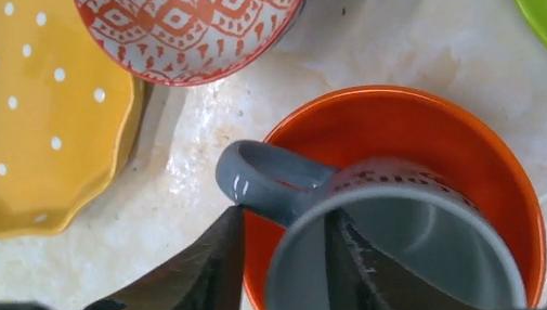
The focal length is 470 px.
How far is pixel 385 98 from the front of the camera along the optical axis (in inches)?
6.31

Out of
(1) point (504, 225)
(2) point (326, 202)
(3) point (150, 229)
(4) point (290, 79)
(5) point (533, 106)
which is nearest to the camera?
(2) point (326, 202)

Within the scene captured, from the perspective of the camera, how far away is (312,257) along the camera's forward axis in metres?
0.143

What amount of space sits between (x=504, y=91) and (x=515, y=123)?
1.4cm

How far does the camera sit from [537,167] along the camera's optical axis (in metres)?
0.193

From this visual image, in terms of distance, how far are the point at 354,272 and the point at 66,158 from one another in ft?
0.774

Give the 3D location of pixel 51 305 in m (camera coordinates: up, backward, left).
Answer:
(-0.098, -0.312, 0.144)

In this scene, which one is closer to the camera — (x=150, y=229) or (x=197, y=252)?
(x=197, y=252)

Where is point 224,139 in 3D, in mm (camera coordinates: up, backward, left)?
(8, -251, 26)

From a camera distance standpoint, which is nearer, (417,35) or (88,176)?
(417,35)

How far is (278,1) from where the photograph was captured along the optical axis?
21.7cm

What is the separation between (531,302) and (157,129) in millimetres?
200

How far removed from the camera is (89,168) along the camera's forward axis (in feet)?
0.905

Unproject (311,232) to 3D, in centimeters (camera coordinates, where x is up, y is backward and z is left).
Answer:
(-2.3, -13.8, -1.1)

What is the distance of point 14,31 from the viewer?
0.288 metres

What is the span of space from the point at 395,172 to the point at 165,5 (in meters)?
0.156

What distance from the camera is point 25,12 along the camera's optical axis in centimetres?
28.3

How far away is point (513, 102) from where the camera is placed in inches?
7.66

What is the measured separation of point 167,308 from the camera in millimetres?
73

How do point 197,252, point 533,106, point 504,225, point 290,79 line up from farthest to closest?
point 290,79 > point 533,106 > point 504,225 > point 197,252

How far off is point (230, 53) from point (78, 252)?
16.8 centimetres

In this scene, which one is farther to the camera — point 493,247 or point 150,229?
point 150,229

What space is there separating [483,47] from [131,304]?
18.0 cm
